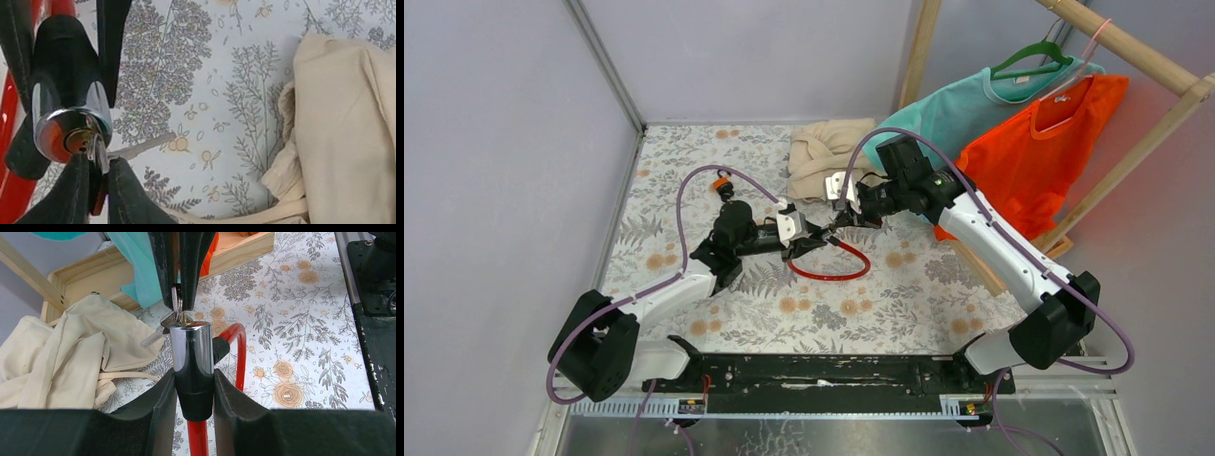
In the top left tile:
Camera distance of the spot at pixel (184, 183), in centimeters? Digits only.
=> 40.9
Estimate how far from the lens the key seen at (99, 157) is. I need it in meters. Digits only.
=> 0.144
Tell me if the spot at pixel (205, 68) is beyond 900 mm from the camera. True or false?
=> false
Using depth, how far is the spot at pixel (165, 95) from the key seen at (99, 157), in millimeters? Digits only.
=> 263
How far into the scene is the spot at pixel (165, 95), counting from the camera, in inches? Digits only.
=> 16.0
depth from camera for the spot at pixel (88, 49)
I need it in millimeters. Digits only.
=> 171
